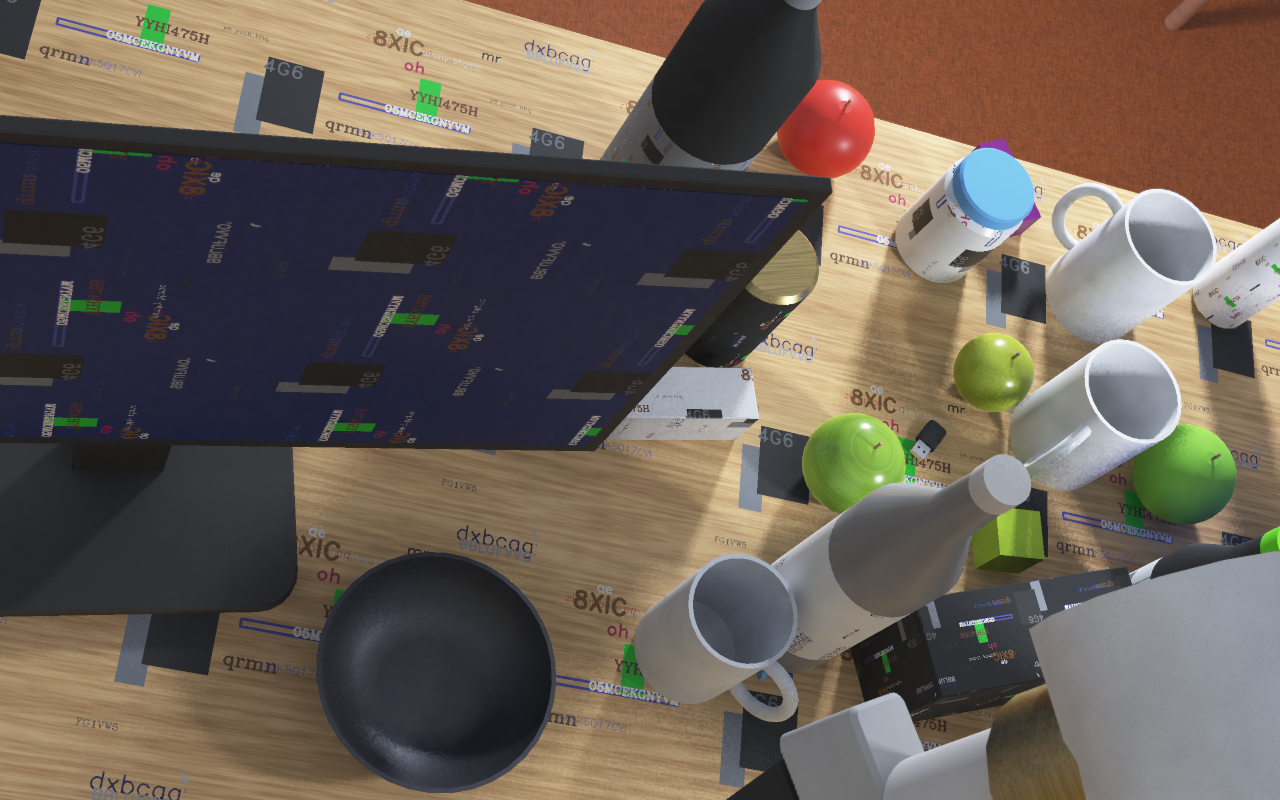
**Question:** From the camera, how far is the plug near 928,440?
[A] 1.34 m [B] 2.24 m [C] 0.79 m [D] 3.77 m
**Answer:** A

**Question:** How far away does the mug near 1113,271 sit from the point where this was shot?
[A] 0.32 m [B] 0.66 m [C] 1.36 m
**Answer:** C

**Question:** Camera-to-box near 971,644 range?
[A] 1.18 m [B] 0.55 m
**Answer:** A

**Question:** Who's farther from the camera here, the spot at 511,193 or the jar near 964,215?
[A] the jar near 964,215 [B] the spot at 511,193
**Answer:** A

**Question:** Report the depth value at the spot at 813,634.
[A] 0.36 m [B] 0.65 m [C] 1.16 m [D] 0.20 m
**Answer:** C

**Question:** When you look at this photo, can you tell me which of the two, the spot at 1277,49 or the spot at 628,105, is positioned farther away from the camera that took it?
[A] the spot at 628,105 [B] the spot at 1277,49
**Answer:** B

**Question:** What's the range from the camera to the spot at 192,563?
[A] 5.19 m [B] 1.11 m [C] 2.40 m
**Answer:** B

